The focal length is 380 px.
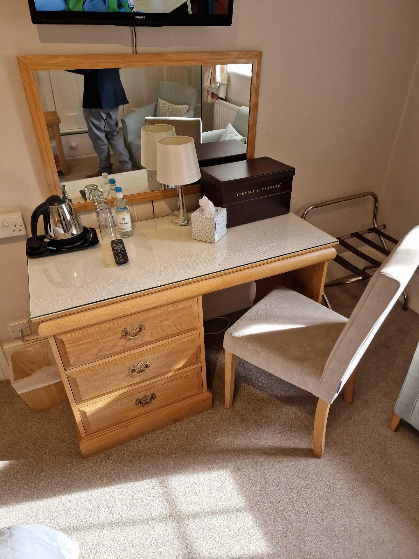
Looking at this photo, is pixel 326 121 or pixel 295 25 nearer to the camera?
pixel 295 25

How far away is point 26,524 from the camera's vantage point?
49.2 inches

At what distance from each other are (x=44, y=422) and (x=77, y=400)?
453mm

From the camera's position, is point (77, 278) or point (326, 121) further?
point (326, 121)

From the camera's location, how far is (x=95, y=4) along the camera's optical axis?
1.19 metres

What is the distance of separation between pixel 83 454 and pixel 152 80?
1.47 metres

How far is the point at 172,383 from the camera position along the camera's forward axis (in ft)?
5.09

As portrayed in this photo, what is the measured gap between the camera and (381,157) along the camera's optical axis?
217 cm

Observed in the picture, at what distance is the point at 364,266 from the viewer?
254 cm

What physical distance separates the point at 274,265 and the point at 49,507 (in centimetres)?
121

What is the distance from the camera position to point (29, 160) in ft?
4.54

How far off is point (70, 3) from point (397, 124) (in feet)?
5.69

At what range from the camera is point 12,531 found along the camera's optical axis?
96cm

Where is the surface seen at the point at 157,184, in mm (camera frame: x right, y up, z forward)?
(-221, 404, 1608)

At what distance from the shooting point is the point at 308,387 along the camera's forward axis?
4.50ft

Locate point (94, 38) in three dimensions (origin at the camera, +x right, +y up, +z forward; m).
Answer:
(-0.39, 0.81, 1.28)

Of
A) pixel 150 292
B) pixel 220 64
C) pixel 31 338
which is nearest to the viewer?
pixel 150 292

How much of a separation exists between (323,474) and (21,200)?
5.13 ft

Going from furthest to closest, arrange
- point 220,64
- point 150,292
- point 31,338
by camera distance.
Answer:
point 31,338 → point 220,64 → point 150,292

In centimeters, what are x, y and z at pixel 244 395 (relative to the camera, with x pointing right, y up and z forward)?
(16, -54, 178)

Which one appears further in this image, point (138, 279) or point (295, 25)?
point (295, 25)

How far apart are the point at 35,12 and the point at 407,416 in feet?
6.27

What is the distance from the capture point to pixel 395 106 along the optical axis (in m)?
2.03
